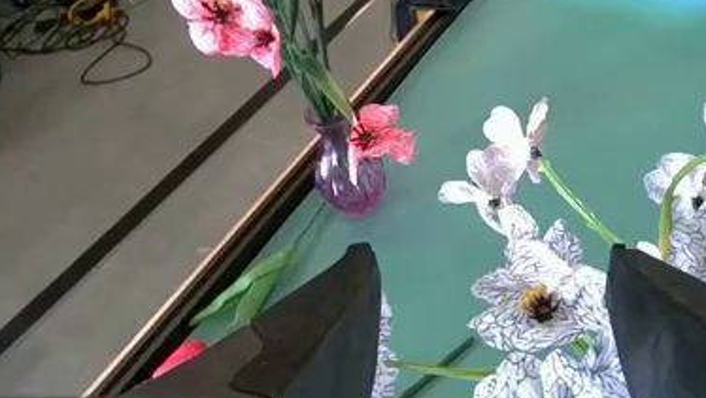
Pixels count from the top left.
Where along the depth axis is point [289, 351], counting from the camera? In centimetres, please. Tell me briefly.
Looking through the camera, point [289, 351] is about 7.0cm away.
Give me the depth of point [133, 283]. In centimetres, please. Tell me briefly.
From the lens, point [133, 283] is about 172.7cm away.
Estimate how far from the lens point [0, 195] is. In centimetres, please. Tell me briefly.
The estimated depth of point [0, 195] from the camera is 210.4cm.
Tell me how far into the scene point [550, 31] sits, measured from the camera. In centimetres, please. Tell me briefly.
From the lens, point [550, 31] is about 64.7cm away.
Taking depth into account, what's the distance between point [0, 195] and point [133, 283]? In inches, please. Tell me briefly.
Point [133, 283] lies at a distance from point [0, 195] of about 27.3in.
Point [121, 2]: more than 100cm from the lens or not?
Yep.
